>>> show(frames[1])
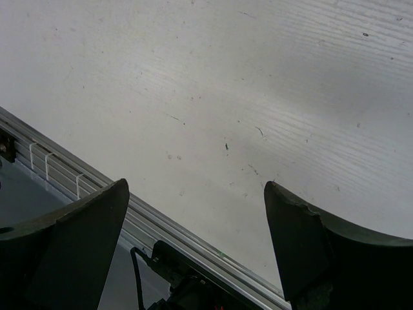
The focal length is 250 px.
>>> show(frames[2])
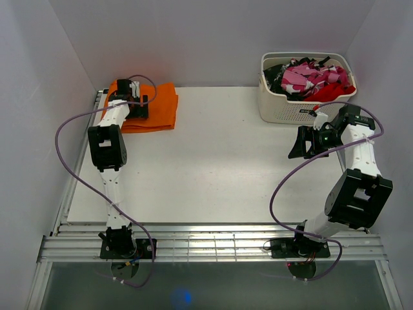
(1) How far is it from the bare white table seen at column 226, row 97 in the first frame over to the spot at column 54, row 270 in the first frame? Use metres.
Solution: 0.234
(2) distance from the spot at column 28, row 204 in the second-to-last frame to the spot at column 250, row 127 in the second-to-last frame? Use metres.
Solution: 0.607
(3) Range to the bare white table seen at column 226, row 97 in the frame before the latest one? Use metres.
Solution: 0.277
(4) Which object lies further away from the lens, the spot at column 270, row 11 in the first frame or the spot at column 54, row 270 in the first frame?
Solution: spot at column 270, row 11 in the first frame
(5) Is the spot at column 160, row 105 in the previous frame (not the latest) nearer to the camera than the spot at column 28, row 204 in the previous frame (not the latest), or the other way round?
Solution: spot at column 160, row 105 in the previous frame (not the latest)
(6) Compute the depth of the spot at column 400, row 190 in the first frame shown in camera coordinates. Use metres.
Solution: 0.226
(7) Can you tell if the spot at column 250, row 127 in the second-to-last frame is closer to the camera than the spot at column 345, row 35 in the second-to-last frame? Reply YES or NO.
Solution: NO.
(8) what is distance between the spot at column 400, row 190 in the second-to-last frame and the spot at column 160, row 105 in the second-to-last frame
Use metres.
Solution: 0.271
